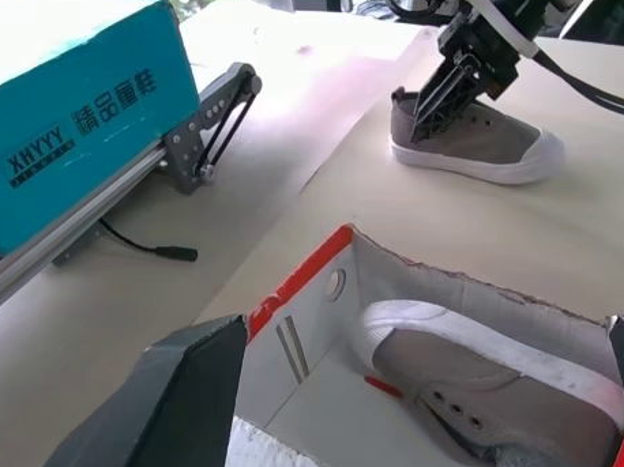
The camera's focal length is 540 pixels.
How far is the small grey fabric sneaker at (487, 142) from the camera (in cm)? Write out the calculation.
Physical size ≈ 16.0 cm
Opposite edges: (392, 122), (562, 159)
Apparent size = √((562 - 392)² + (159 - 122)²) = 174 px
Distance from the camera = focal length × physical size / apparent size = 540 × 16.0 / 174 = 49.7 cm
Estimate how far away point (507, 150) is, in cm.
47.0
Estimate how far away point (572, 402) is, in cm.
26.9
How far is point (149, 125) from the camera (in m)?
0.44
